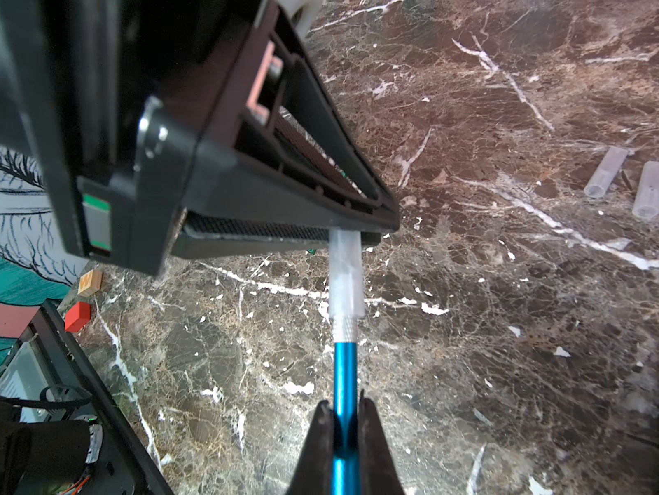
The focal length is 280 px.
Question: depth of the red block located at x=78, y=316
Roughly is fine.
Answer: I'd say 0.42 m.

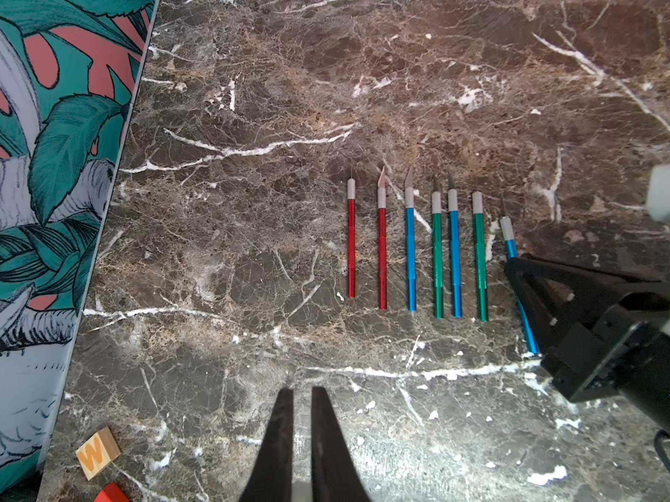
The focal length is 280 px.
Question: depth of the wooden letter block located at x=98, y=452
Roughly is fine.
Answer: I'd say 0.25 m.

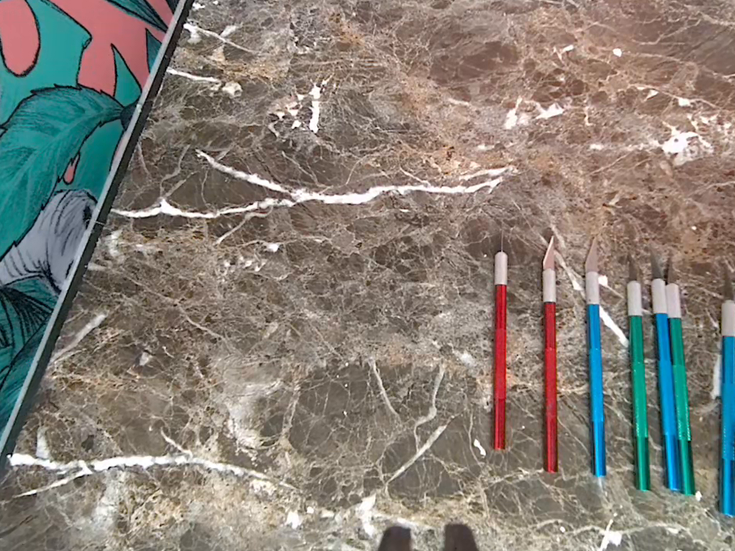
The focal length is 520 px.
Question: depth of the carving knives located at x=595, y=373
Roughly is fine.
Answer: I'd say 0.30 m.

